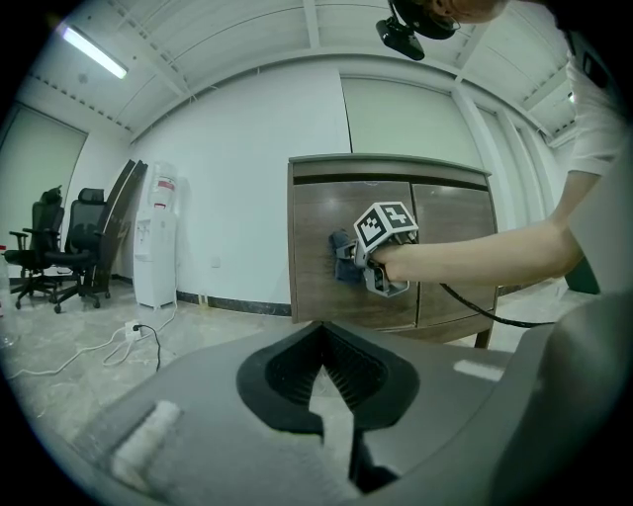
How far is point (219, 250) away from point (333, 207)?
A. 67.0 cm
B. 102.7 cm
B
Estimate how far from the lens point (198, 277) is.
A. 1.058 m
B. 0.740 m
A
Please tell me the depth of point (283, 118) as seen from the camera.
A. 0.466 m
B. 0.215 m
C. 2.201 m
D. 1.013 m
D
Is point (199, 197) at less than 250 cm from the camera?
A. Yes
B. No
A
